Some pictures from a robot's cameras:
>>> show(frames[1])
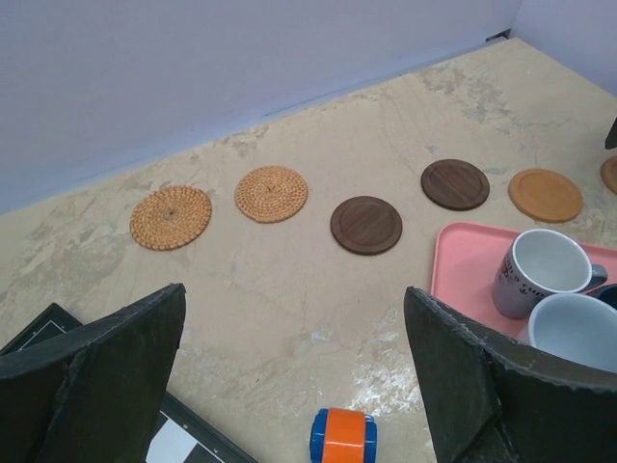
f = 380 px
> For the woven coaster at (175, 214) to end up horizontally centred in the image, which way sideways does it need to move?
Right
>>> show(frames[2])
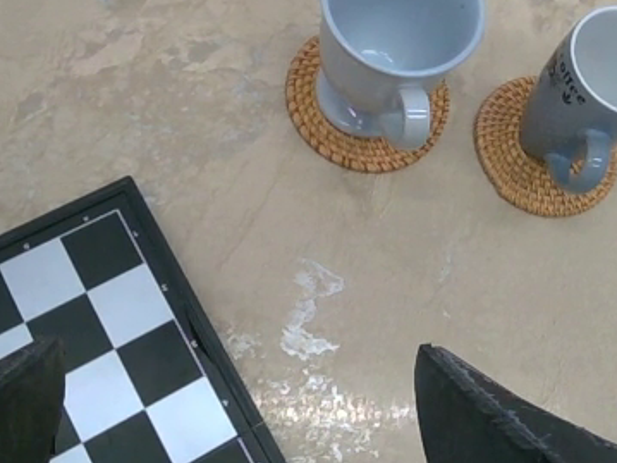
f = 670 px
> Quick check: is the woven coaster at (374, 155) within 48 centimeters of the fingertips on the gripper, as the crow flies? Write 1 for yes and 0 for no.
1
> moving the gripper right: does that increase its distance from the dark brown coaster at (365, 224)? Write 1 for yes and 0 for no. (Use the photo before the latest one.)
0
